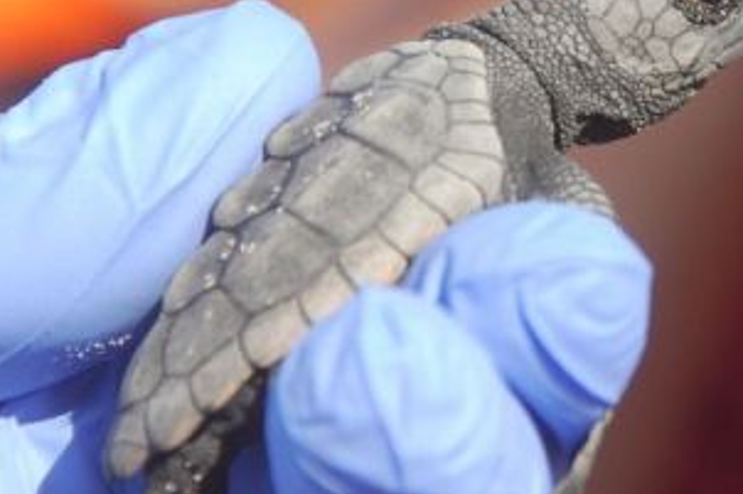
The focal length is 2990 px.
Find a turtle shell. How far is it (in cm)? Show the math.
Position in the image: (316, 232)
Edge pixels: (109, 468), (483, 55)
Size in the image = √((483 - 109)² + (468 - 55)²) = 557 px
Physical size ≈ 3.9 cm
Depth = focal length · physical size / size in the image = 2990 · 3.9 / 557 = 20.9 cm
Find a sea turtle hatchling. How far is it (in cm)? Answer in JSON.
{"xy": [414, 185], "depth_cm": 21.2}
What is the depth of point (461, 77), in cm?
21.6
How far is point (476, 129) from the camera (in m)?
0.213
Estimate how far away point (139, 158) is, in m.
0.225
